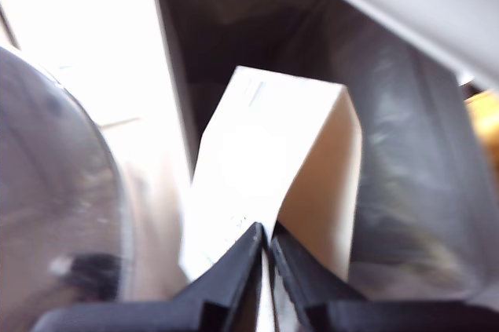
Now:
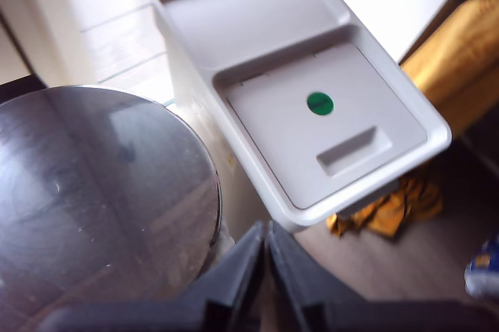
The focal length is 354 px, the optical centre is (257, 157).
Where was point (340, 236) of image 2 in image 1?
hidden
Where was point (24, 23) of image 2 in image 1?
out of view
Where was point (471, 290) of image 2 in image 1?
out of view
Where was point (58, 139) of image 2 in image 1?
out of view
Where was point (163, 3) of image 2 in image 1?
out of view
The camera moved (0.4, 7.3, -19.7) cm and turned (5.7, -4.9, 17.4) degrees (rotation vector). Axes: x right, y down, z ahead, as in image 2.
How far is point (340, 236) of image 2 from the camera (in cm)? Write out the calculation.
In image 1: hidden, so can't triangulate
Depth by eye ~ 110.4 cm
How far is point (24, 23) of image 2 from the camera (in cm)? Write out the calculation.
In image 1: out of view, so can't triangulate
Depth by eye ~ 47.5 cm
